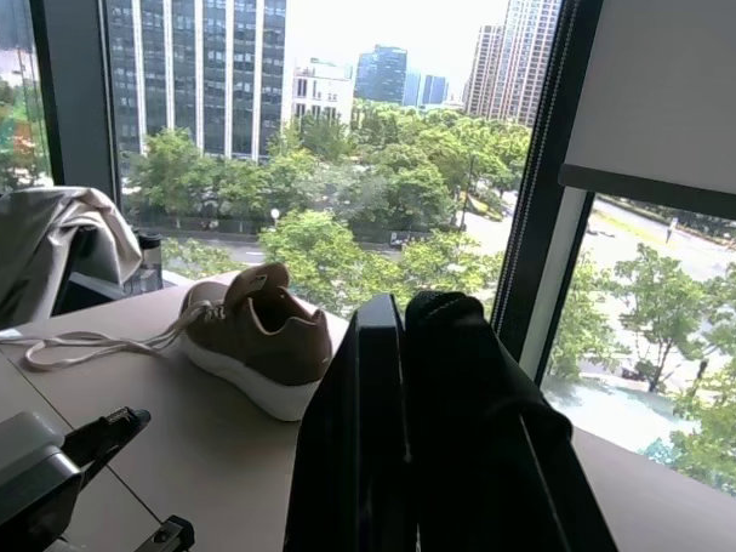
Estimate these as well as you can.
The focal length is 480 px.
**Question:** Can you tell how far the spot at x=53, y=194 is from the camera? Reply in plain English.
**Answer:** Its depth is about 874 millimetres.

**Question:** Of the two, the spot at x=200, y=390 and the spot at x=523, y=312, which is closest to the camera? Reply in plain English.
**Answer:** The nearer one is the spot at x=200, y=390.

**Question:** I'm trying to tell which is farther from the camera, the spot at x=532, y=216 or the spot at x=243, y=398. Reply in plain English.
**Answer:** That would be the spot at x=532, y=216.

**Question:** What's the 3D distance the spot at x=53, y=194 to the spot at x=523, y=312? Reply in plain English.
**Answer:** About 838 millimetres.

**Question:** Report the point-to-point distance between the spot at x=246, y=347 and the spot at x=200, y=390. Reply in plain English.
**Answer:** My estimate is 85 millimetres.

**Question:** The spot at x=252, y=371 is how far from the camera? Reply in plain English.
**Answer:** Estimated at 468 millimetres.

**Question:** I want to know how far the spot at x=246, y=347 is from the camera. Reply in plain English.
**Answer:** It's roughly 465 millimetres from the lens.

